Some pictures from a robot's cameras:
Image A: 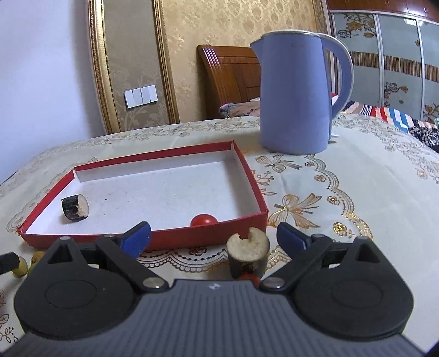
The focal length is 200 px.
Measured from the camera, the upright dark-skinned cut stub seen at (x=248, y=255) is 14 cm away.
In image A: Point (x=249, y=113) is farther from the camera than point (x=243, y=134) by 56 cm.
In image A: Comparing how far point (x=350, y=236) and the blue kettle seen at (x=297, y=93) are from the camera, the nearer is point (x=350, y=236).
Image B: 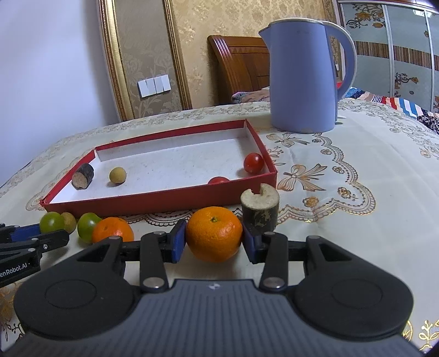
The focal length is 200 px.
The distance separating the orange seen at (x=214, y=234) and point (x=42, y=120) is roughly 112 cm.
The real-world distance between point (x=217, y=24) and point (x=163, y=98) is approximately 66 cm.
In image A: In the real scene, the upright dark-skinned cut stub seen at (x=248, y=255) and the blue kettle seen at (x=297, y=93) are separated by 29 cm, point to point.
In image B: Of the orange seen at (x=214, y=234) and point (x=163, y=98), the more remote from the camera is point (x=163, y=98).
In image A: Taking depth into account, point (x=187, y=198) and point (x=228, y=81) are 113 cm apart.
